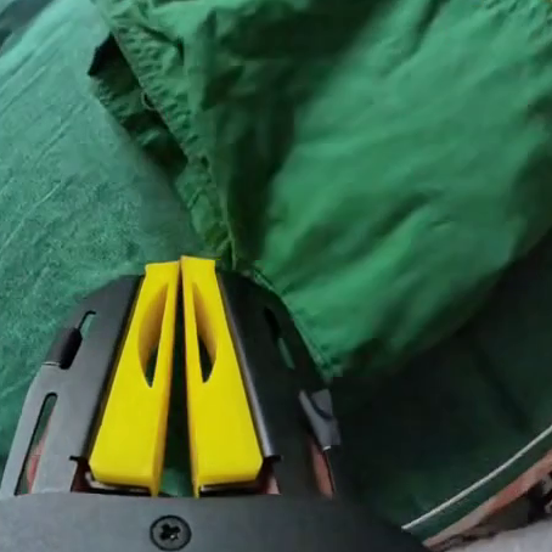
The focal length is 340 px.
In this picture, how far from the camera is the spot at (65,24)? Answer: 0.29 meters or so.
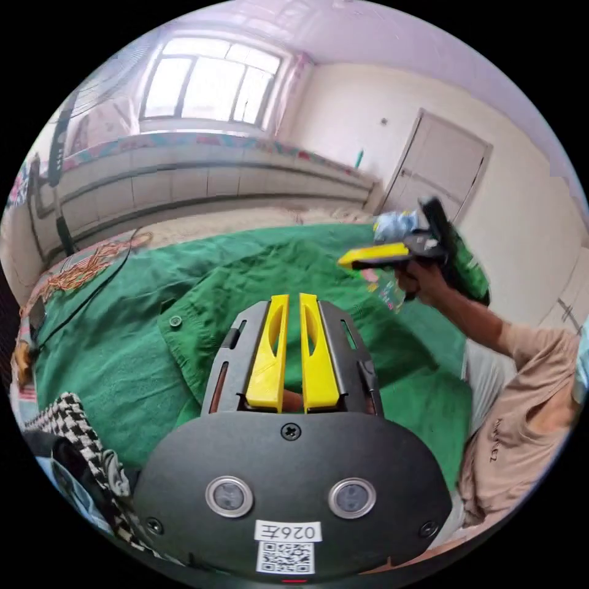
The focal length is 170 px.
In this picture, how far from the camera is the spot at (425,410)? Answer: 0.26 meters or so.
